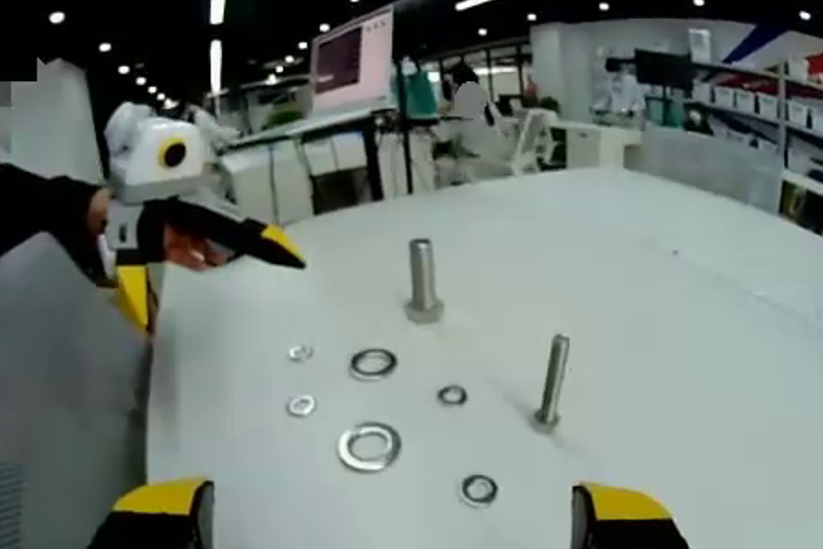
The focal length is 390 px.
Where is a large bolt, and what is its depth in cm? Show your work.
Location: (426, 309)
Edge pixels: (424, 239), (424, 322)
Span in pixels = 322 − 239 = 83 px
Actual span ≈ 6.8 cm
Distance from the camera = focal length × actual span / span in pixels = 390 × 6.8 / 83 = 32.0 cm
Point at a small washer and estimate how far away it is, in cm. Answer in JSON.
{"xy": [479, 488], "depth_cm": 18.0}
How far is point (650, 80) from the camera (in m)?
2.657
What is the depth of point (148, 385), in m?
0.317
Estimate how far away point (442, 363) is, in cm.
27.6
